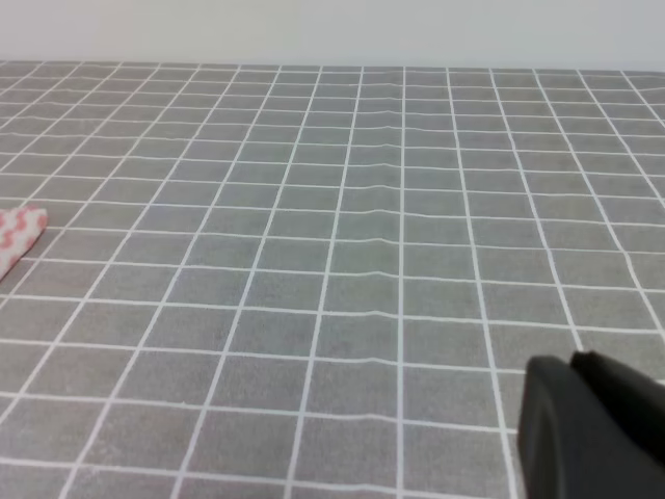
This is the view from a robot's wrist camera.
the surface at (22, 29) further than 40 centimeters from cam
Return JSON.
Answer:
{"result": true}
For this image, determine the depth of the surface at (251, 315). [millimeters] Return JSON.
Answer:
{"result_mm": 368}
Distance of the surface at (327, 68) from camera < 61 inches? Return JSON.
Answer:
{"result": true}
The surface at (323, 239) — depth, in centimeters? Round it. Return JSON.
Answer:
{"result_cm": 43}
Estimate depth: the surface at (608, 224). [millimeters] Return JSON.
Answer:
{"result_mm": 447}
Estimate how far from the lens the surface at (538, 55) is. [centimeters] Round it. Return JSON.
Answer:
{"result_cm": 71}
